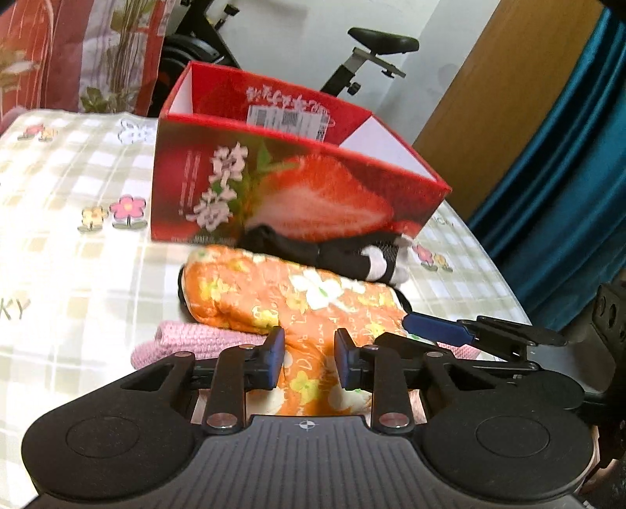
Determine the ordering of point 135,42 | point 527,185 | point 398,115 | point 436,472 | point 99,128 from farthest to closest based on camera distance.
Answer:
point 398,115 > point 527,185 > point 135,42 > point 99,128 > point 436,472

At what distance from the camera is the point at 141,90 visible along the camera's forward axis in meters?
0.698

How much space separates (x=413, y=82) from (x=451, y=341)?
3.632 feet

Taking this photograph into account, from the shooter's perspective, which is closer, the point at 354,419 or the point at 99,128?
the point at 354,419

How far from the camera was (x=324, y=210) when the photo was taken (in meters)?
0.280

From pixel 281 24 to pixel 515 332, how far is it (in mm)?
1323

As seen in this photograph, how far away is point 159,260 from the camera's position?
0.245 meters

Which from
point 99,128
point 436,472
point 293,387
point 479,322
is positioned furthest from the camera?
point 99,128

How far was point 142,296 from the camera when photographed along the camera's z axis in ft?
0.705

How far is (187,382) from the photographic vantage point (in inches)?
3.21

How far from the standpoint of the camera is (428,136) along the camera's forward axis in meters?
0.716

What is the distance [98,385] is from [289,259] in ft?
0.642

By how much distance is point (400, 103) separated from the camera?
101.4 cm

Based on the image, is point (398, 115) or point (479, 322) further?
point (398, 115)

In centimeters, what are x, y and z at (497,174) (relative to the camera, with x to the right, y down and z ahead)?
(59.3, -28.3, 74.7)

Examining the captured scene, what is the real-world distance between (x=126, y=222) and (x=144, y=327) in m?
0.122

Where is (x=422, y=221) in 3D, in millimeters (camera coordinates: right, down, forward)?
(137, -53, 331)

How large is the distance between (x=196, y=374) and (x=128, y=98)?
930 mm

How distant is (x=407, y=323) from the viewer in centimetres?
23.2

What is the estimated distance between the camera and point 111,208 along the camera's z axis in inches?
10.10

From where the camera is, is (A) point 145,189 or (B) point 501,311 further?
(B) point 501,311

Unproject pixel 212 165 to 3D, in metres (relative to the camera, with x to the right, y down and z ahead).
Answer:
(-0.076, -0.079, 0.213)

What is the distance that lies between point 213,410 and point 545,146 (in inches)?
39.83
